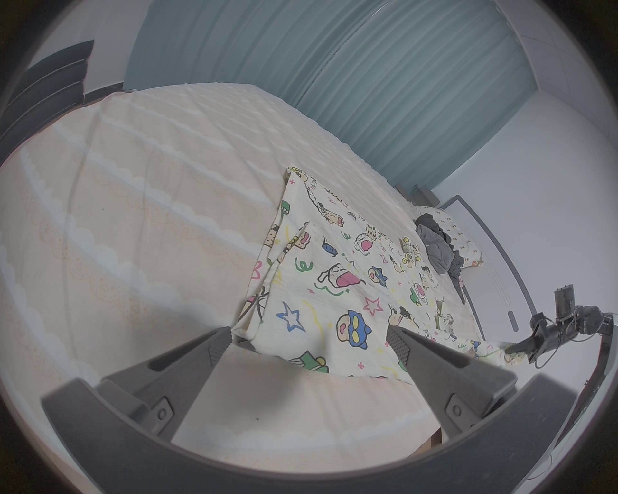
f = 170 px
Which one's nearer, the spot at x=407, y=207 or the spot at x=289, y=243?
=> spot at x=289, y=243
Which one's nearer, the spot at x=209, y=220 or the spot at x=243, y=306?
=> spot at x=243, y=306
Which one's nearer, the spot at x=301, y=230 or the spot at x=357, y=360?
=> spot at x=357, y=360
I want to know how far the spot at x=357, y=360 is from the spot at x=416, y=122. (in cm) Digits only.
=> 177.7
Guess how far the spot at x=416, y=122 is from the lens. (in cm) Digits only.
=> 108.5
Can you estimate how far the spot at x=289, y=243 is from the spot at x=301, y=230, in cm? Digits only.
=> 2.3
